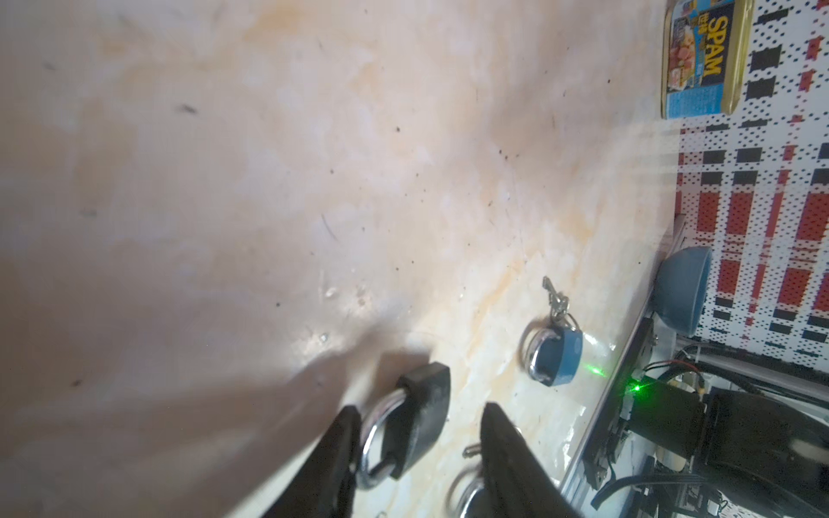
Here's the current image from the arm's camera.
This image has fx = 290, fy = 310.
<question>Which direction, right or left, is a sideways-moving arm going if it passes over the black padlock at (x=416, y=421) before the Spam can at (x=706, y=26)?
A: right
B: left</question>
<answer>A</answer>
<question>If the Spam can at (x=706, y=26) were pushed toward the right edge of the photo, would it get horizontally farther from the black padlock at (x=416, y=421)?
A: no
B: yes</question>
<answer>B</answer>
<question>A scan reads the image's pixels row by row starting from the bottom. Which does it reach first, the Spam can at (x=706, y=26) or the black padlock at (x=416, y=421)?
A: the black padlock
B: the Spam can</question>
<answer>A</answer>
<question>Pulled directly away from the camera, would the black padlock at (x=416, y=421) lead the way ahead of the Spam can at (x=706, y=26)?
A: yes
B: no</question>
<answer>B</answer>
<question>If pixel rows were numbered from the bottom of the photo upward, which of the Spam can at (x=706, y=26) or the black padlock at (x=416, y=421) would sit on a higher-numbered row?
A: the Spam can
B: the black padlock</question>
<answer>A</answer>
